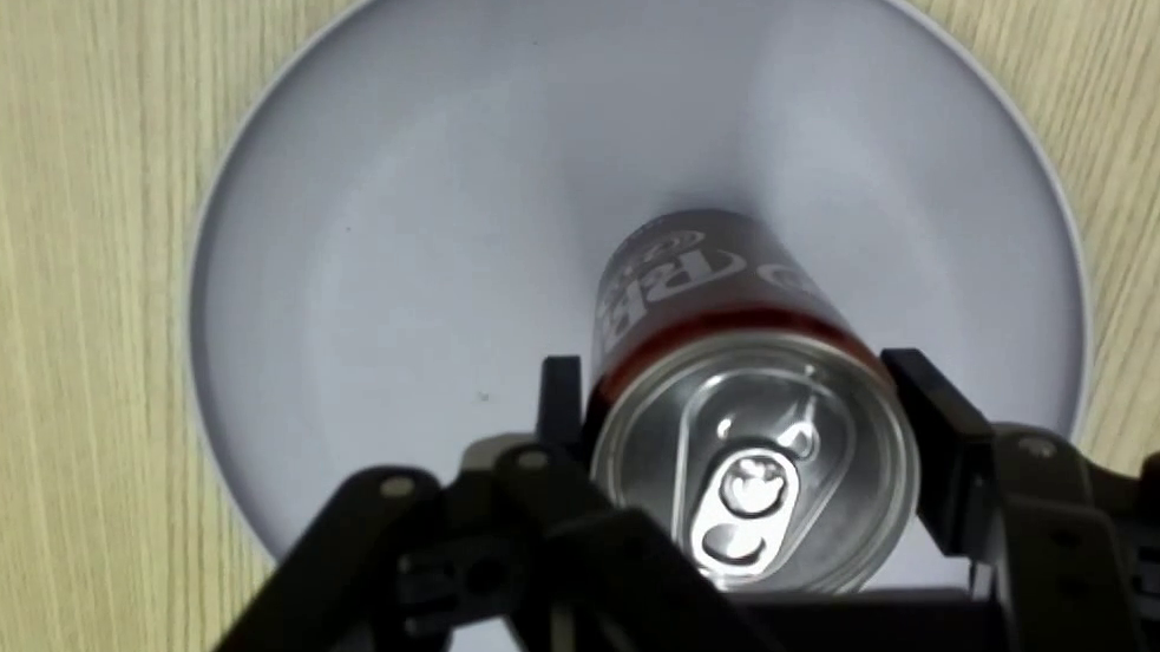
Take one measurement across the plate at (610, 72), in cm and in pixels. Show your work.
True size ~ 23.7 cm
Edge pixels: (190, 276), (1036, 144)
Size in pixels = sqrt((1036 - 190)**2 + (276 - 144)**2) = 856 px
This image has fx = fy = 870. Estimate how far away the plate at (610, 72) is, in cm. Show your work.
Depth = focal length * true size / size in pixels = 870 * 23.7 / 856 = 24.1 cm
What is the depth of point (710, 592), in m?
0.09
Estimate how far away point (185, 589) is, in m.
0.32
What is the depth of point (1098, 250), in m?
0.25
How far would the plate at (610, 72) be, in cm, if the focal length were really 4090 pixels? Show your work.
Depth = focal length * true size / size in pixels = 4090 * 23.7 / 856 = 113.2 cm
